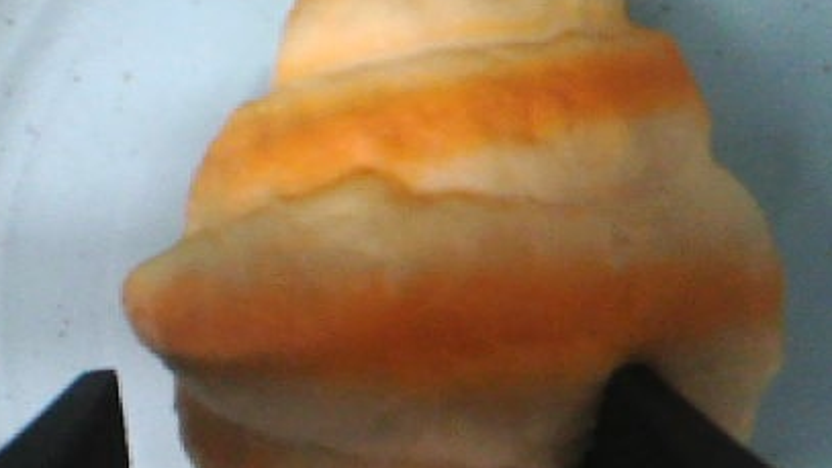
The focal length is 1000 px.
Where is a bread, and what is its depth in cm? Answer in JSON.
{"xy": [471, 209], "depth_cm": 10.9}
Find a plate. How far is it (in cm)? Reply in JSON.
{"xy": [15, 68], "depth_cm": 14.9}
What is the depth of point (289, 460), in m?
0.114
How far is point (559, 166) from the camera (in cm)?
11.2
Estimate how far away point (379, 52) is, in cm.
11.9
